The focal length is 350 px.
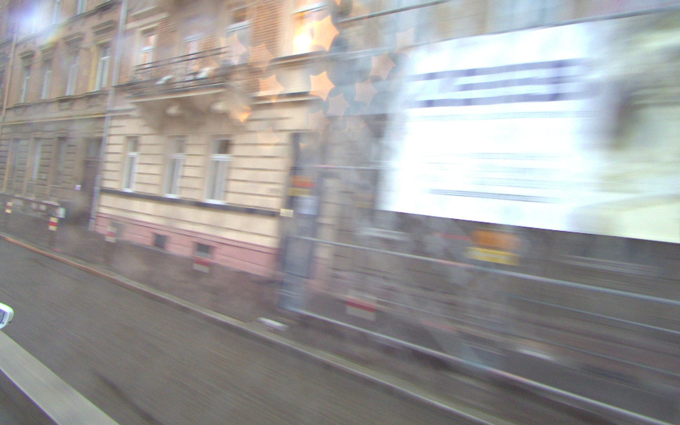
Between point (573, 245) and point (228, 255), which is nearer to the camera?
point (573, 245)

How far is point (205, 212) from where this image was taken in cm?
969

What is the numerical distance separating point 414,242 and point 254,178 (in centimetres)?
447

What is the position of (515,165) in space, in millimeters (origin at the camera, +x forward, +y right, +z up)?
(3627, 1802, 568)

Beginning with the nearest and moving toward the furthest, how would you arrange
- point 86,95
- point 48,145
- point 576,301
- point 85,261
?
point 576,301
point 85,261
point 86,95
point 48,145

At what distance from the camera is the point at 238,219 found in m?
8.95

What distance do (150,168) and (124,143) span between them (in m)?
2.03

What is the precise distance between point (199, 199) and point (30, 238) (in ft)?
15.4

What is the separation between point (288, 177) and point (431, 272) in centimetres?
408

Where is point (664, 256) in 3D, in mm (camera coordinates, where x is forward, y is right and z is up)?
(4842, 4481, -460)

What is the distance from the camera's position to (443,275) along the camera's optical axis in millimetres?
6259

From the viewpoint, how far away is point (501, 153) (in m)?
3.67

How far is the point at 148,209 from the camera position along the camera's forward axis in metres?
11.1

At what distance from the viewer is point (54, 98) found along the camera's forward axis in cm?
1547

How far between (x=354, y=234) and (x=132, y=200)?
8.49m

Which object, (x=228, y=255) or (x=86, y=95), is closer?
(x=228, y=255)

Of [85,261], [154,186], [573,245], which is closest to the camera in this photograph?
[573,245]

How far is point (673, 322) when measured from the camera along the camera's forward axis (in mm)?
4661

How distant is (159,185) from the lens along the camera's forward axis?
1090cm

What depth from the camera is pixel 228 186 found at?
9221 millimetres

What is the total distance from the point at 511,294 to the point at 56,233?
10.5m

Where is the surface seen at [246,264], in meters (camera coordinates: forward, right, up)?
(8.63, -2.35, -1.01)

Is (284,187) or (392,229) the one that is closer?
(392,229)
